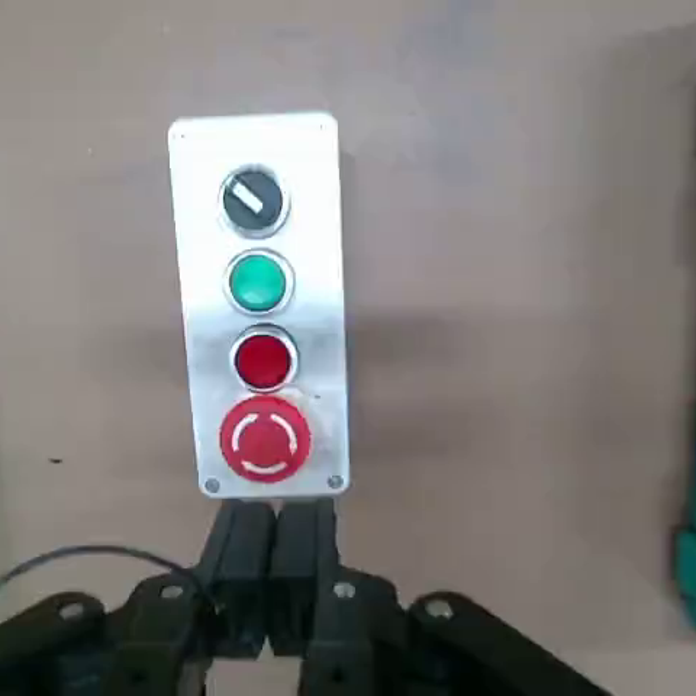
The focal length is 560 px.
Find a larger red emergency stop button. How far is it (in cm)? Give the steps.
Location: (266, 435)
Endpoints: (221, 439), (311, 439)
Apparent size = 311 - 221 = 90 px
True size: about 3.8 cm
Distance from the camera = focal length * true size / apparent size = 560 * 3.8 / 90 = 23.6 cm
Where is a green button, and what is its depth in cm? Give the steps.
Location: (258, 279)
Endpoints: (229, 282), (286, 282)
Apparent size = 286 - 229 = 57 px
True size: about 2.4 cm
Distance from the camera = focal length * true size / apparent size = 560 * 2.4 / 57 = 23.6 cm
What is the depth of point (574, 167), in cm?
29.5
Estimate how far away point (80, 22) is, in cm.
28.5
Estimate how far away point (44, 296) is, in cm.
31.4
